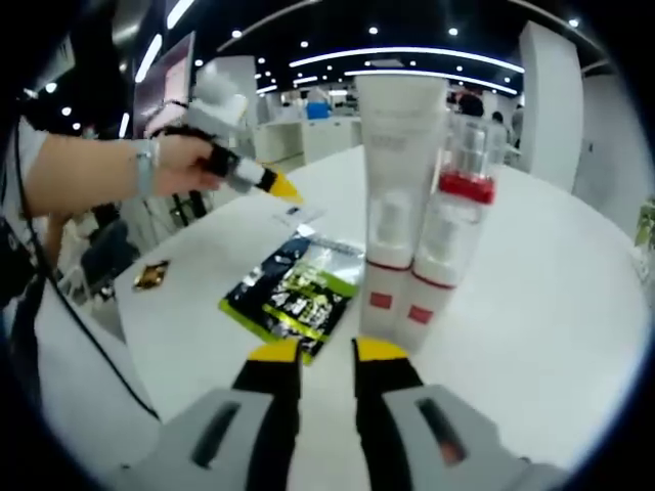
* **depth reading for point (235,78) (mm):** 2846
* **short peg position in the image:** not in view
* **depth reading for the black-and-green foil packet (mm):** 220
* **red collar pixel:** (468,187)
